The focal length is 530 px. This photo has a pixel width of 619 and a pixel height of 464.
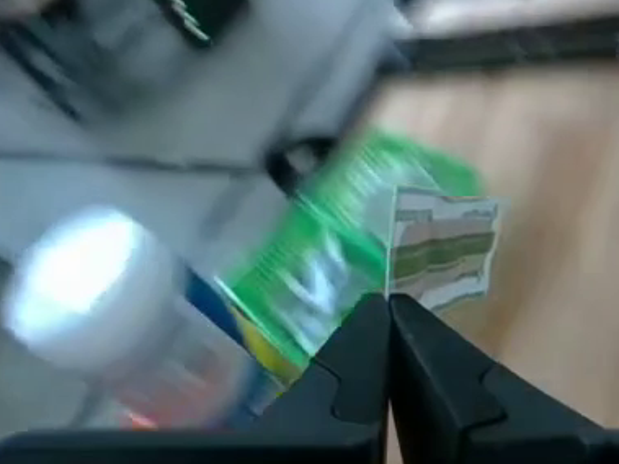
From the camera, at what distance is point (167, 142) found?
116.31 inches

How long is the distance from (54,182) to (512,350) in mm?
3409

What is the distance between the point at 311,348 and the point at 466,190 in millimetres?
196

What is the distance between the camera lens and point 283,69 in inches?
114.00

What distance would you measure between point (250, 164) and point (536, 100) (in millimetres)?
1939

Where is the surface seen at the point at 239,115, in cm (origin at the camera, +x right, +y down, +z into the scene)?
(-36.1, -60.7, 278.5)

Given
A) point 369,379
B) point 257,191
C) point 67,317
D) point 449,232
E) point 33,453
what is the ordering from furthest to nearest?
point 257,191
point 67,317
point 449,232
point 369,379
point 33,453

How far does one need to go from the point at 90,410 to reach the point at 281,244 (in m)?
1.61

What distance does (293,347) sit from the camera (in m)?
0.47

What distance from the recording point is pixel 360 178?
526 millimetres

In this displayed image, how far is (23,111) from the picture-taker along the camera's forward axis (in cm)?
446.6

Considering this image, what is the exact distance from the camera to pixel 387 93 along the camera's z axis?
0.70 metres

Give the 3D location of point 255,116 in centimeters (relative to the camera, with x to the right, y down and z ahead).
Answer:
(-26.7, -57.9, 268.7)

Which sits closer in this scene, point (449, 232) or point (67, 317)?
point (449, 232)

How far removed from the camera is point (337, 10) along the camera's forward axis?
3.06m

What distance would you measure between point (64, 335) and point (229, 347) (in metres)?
0.12

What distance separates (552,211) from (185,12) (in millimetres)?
3361

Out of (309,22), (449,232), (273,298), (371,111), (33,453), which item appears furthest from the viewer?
(309,22)

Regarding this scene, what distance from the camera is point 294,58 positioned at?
9.585 ft

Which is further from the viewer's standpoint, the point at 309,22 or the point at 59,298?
the point at 309,22

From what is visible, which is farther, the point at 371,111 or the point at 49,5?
the point at 49,5

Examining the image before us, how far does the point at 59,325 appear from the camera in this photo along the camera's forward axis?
0.33 meters

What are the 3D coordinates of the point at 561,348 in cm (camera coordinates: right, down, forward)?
(18.7, 8.7, 38.0)
